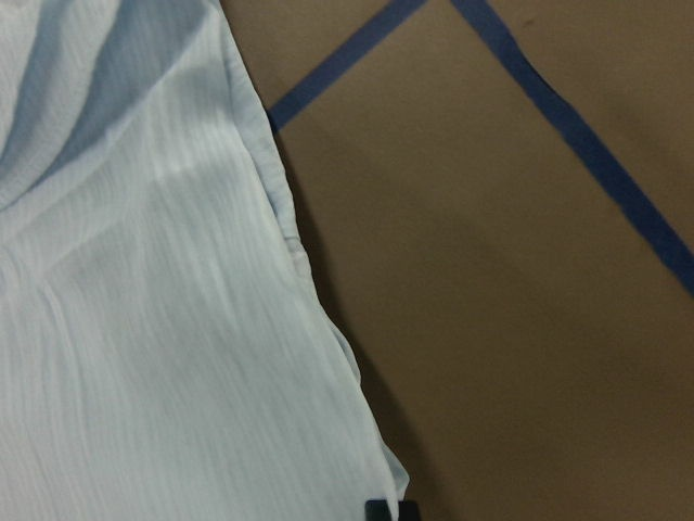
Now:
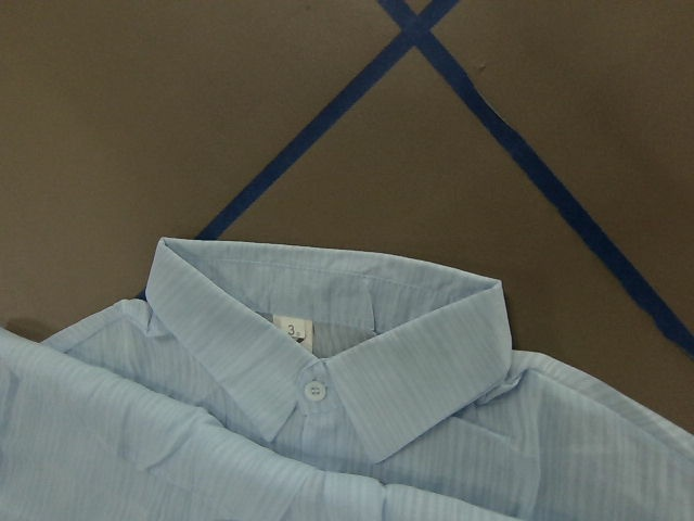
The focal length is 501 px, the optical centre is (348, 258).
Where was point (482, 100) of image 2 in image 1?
[525, 62]
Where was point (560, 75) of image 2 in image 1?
[628, 34]
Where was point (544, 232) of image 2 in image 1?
[601, 236]
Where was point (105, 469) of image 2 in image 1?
out of view
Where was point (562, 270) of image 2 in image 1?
[622, 286]
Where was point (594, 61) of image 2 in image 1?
[673, 19]
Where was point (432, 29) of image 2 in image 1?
out of view
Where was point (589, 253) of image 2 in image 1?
[659, 265]
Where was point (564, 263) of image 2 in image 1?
[626, 276]
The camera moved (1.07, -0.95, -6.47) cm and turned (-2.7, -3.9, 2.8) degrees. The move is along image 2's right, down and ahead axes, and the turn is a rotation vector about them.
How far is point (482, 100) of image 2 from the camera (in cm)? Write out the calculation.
In image 1: (525, 62)
Lens distortion: small
With the camera's turn undone = (525, 62) rotated by (2.7, 3.9, -2.8) degrees = (558, 19)
Parallax in y = 19 - 100 = -81 px
Pixels from centre = 19 - 258 = -239 px
Depth = (focal length * move down - pixels from centre * move ahead) / parallax = (501 * (-0.95) - (-239) * (-6.47)) / (-81) = (-475.95 - 1546.33) / (-81) = -2022.28 / (-81) = 25.0 cm
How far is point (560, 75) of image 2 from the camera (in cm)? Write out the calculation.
In image 1: (628, 34)
Lens distortion: small
With the camera's turn undone = (628, 34) rotated by (2.7, 3.9, -2.8) degrees = (669, -20)
Parallax in x = 669 - 560 = 109 px
Pixels from centre = 669 - 348 = 321 px
Depth = (focal length * move right - pixels from centre * move ahead) / parallax = (501 * 1.07 - 321 * (-6.47)) / 109 = (536.07 - (-2076.87)) / 109 = 2612.94 / 109 = 24.0 cm
